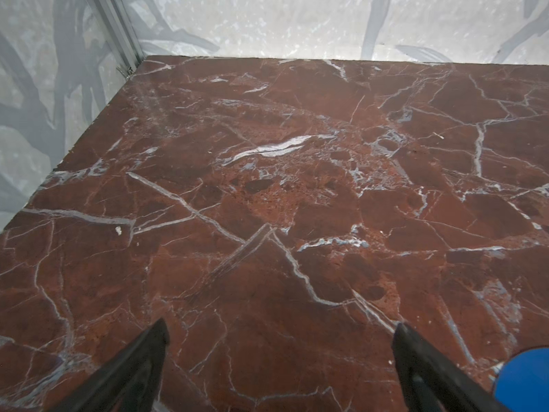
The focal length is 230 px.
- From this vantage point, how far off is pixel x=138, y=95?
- roughly 30.7 centimeters
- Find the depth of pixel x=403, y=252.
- roughly 17.6 centimeters
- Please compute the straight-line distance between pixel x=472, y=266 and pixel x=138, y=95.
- roughly 39.6 centimeters
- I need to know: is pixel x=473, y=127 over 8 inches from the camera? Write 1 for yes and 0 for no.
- 1
